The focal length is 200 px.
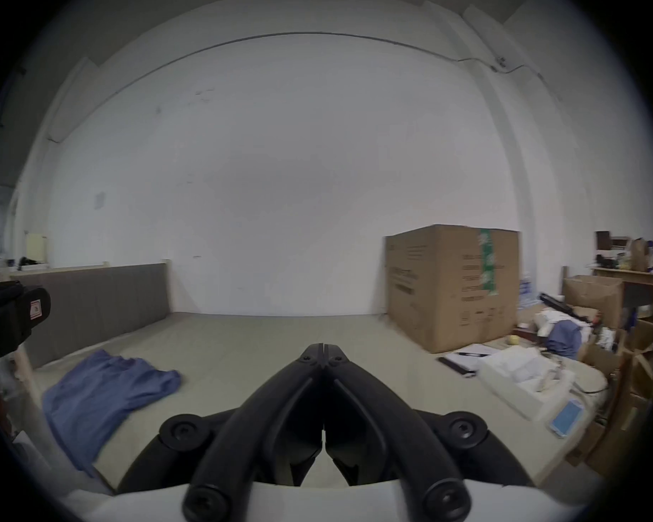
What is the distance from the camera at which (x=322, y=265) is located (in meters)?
1.25

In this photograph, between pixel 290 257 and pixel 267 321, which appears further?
pixel 290 257

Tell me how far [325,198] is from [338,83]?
3.407 ft

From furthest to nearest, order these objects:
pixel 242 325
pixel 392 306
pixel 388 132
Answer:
pixel 388 132 > pixel 392 306 > pixel 242 325

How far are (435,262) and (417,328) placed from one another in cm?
31.6

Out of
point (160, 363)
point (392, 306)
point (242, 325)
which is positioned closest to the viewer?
point (160, 363)

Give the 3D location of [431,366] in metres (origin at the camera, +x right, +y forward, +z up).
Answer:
(0.360, 0.573, -0.359)

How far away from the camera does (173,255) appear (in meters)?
1.19

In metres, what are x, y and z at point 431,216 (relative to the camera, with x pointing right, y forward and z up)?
(0.740, 1.289, 0.311)

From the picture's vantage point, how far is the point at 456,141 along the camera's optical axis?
1.29m

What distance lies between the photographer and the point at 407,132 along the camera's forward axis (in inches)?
49.72

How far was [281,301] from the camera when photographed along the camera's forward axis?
4.079 feet

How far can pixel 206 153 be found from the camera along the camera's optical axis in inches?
46.20

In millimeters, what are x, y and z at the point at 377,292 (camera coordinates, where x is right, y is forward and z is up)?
(335, 1279, -203)

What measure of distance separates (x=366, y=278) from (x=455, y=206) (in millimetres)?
895

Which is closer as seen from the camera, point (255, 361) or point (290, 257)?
point (255, 361)

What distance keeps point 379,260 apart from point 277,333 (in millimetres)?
765

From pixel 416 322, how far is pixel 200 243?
137.5 centimetres

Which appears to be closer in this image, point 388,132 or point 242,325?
point 242,325

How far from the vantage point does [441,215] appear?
4.247 ft

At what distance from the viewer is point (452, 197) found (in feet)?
4.26

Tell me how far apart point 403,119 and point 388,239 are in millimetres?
998

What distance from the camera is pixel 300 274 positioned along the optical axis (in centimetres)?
124.7
